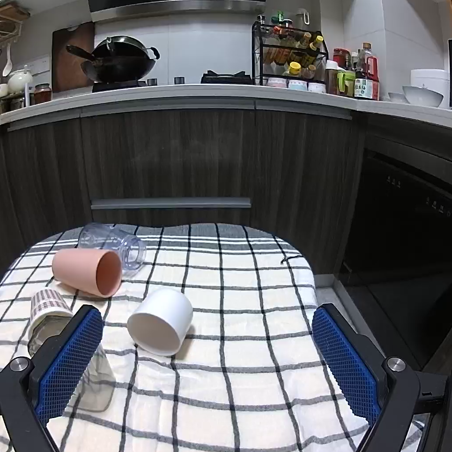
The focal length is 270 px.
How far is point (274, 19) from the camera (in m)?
0.978
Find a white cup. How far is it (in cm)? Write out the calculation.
Pixel: (161, 321)
Edges: (136, 308), (186, 333)
Size in pixels = √((186 - 136)² + (333 - 308)²) = 56 px
True size ≈ 6.2 cm
Distance from the camera = focal length × true size / size in pixels = 270 × 6.2 / 56 = 29.9 cm
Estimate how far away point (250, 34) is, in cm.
112.4
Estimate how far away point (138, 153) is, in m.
0.863
